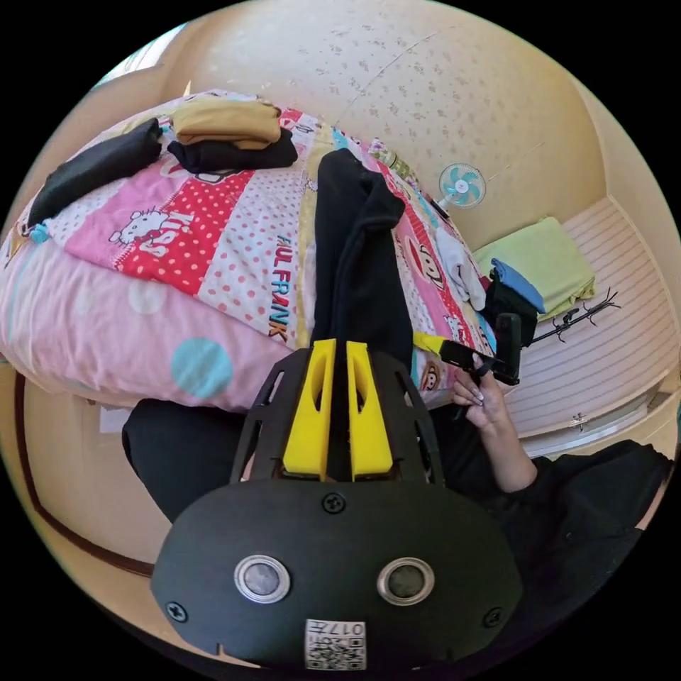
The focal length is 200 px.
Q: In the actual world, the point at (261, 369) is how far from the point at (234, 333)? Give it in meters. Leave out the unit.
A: 0.047
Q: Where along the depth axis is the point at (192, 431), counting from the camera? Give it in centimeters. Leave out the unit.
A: 17.2
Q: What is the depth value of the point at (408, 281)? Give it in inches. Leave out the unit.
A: 18.9
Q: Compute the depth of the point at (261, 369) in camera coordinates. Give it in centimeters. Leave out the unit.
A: 20.4
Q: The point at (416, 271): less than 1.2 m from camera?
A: Yes.
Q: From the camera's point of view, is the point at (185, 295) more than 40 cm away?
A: No.
